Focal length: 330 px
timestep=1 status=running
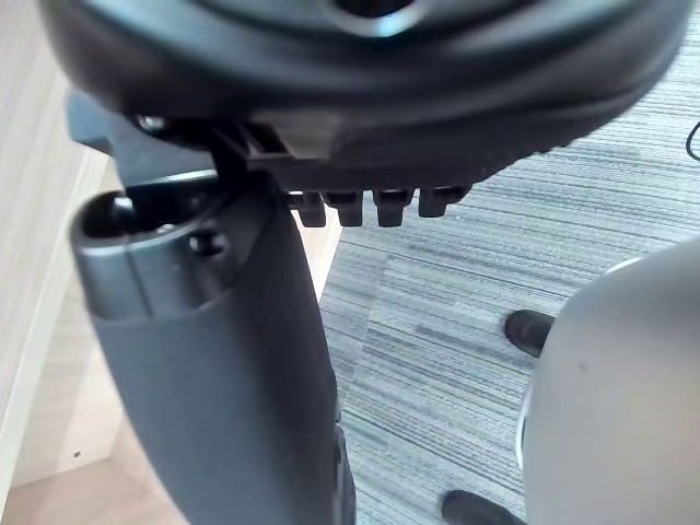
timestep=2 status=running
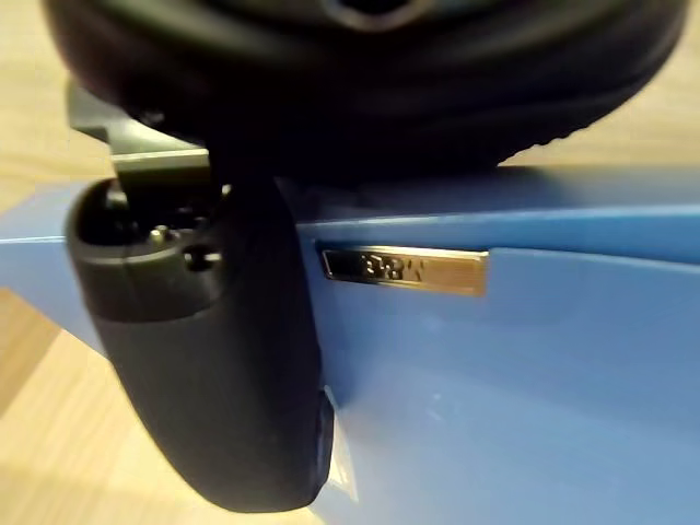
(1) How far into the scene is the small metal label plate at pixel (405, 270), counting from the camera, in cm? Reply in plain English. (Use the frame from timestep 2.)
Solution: About 6.3cm.
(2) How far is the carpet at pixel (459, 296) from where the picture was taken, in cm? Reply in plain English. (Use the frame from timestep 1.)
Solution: It's about 58.9cm away.
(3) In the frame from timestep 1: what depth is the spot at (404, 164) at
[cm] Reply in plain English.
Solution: It's 6.2cm away.
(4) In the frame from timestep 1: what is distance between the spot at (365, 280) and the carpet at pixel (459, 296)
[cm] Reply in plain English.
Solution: Around 18.1cm, point to point.
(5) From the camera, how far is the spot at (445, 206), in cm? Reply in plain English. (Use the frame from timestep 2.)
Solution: Close to 5.8cm.
